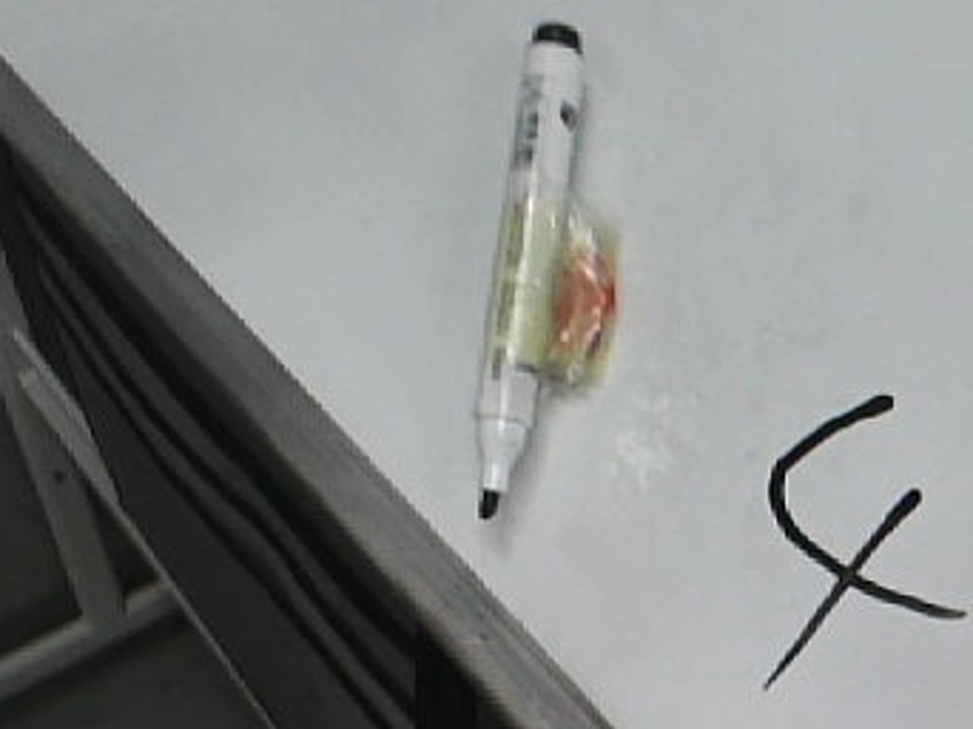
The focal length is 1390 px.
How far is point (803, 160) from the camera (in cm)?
35.1
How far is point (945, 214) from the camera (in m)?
0.329
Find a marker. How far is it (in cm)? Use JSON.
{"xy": [530, 249], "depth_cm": 36.0}
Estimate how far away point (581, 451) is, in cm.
37.1
